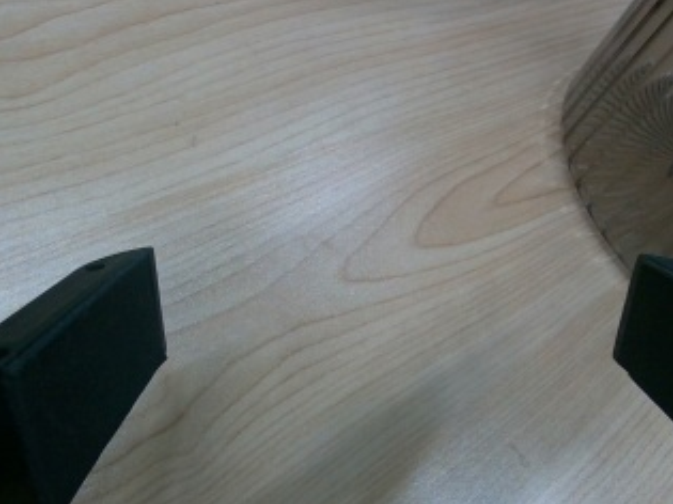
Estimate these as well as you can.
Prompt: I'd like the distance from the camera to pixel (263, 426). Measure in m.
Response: 0.110 m.

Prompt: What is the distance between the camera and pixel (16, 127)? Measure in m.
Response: 0.131 m.

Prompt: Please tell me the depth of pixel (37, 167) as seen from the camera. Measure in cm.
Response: 12.7 cm.

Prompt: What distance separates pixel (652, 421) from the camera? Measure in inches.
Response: 5.4 in.

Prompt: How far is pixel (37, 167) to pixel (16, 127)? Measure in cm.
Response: 1.5 cm.

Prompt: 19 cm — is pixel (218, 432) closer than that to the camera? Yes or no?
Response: Yes.

